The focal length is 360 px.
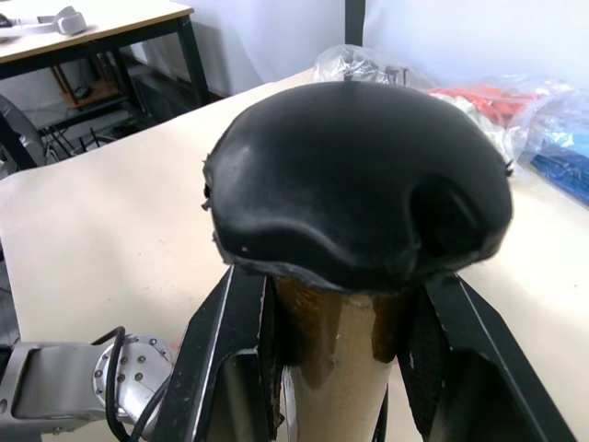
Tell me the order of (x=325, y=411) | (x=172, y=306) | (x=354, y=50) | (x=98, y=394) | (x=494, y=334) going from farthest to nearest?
(x=354, y=50) → (x=172, y=306) → (x=98, y=394) → (x=325, y=411) → (x=494, y=334)

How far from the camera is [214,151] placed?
0.062m

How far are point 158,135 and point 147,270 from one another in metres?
0.376

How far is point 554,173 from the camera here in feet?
1.626

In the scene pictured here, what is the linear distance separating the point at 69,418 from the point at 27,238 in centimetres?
36.9

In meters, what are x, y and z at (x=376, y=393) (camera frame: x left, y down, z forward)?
(-0.019, 0.041, 0.084)

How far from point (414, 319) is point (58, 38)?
1.472m

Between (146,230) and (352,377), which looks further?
(146,230)

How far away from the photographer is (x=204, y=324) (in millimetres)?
61

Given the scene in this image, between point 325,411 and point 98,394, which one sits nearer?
point 325,411

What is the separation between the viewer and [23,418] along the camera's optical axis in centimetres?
24.5

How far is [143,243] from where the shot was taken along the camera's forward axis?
488 millimetres

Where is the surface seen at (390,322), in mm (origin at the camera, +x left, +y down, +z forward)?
(-18, 20, 68)

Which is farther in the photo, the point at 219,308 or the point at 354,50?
the point at 354,50

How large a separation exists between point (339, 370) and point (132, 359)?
24.1 centimetres

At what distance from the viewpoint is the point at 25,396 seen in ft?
0.802

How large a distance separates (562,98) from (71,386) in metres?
0.702

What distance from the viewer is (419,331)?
0.067 meters

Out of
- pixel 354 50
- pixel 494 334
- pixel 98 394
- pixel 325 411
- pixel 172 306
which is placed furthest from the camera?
pixel 354 50

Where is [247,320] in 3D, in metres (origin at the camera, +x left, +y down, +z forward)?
(0.008, 0.017, 0.061)

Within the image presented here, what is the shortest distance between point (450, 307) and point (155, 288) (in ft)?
1.371

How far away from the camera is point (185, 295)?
41.6 cm

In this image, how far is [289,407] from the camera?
3.92 inches
